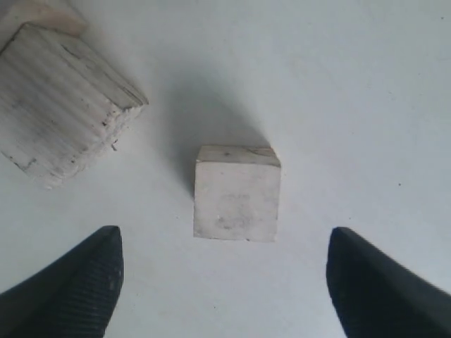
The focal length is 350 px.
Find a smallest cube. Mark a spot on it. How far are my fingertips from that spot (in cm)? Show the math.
Where the fingertips would meet: at (222, 247), depth ~ 12.0 cm
Smallest cube: at (237, 190), depth ~ 15.9 cm
Forward = object depth - fingertip depth = 15.9 - 12.0 = 3.9 cm
Right of the fingertips ~ 0.6 cm
Down from the fingertips ~ -1.6 cm
Straight-line distance = sqrt(forward**2 + right**2 + down**2) = sqrt(3.9**2 + 0.6**2 + (-1.6)**2) = 4.3 cm
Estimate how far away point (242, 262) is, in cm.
21.5
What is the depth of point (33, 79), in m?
0.13
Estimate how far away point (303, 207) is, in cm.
20.6
